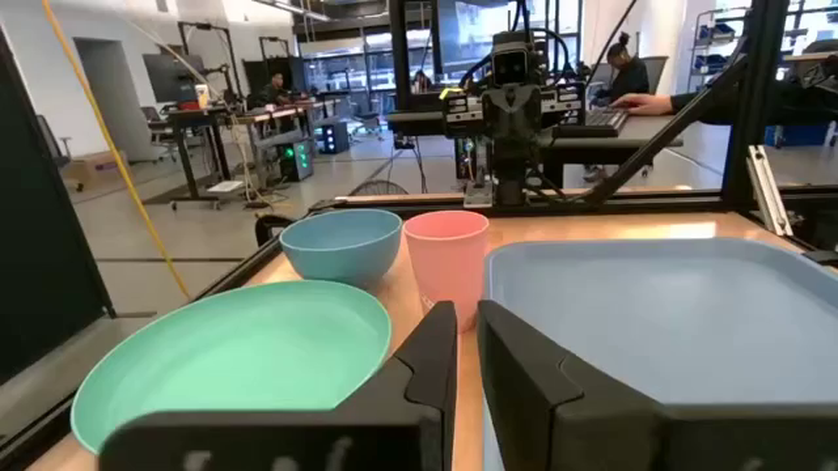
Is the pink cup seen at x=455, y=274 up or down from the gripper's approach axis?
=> Down.
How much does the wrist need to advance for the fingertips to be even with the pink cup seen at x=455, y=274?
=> Approx. 27 centimetres.
